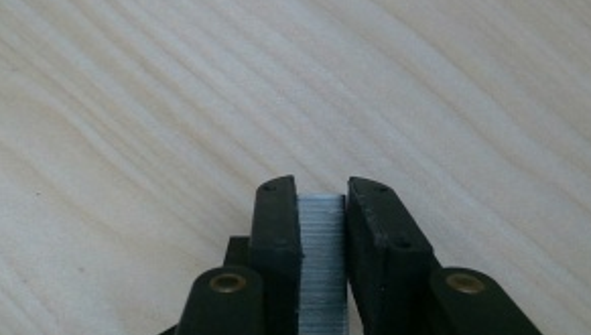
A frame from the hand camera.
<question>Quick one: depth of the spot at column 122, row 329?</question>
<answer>roughly 4.8 inches</answer>
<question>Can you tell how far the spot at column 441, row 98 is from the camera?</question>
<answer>roughly 5.6 inches</answer>
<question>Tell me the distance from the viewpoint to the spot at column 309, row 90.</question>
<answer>roughly 5.5 inches</answer>
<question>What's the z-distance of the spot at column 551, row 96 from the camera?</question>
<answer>roughly 5.7 inches</answer>
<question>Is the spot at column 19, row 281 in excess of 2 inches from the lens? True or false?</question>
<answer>true</answer>
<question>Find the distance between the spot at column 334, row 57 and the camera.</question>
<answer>roughly 5.6 inches</answer>
